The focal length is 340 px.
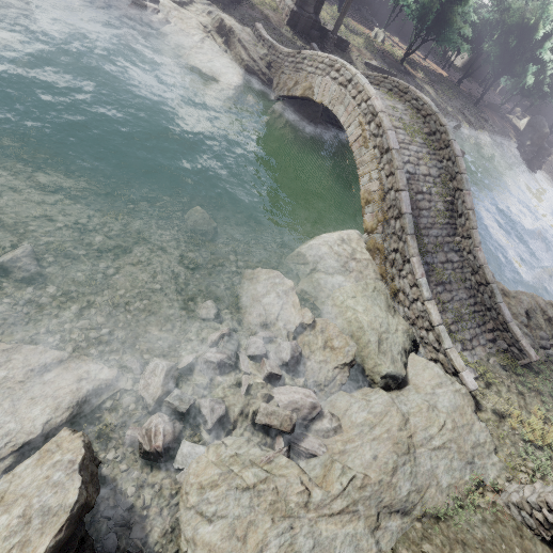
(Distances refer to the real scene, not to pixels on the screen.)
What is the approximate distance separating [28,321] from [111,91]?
422 inches

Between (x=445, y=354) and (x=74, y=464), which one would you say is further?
(x=445, y=354)

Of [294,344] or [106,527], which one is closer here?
[106,527]

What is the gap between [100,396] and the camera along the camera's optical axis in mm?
6700

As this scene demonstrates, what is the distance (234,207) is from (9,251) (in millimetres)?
6678

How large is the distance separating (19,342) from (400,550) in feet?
26.7

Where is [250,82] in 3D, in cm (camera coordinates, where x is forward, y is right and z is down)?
(1714, -133, -1004)

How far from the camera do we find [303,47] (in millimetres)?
21357

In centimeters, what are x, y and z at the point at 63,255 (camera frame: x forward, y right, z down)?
(874, -523, -54)

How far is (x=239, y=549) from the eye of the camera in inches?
219

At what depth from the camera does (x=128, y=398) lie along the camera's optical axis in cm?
693

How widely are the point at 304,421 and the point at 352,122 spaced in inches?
404

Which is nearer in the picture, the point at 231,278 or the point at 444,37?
the point at 231,278

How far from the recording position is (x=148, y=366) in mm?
7320

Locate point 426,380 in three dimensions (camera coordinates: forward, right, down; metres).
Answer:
(9.10, 4.02, 2.76)

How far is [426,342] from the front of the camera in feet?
33.9

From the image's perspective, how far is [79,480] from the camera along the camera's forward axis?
4328mm

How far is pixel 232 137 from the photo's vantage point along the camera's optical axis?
50.0ft

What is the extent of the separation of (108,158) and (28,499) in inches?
408

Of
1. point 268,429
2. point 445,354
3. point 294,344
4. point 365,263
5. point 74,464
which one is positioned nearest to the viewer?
point 74,464

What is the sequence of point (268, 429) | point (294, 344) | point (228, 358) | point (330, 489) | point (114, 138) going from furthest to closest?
point (114, 138), point (294, 344), point (228, 358), point (268, 429), point (330, 489)

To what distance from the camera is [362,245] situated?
483 inches

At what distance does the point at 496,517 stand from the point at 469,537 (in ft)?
3.12
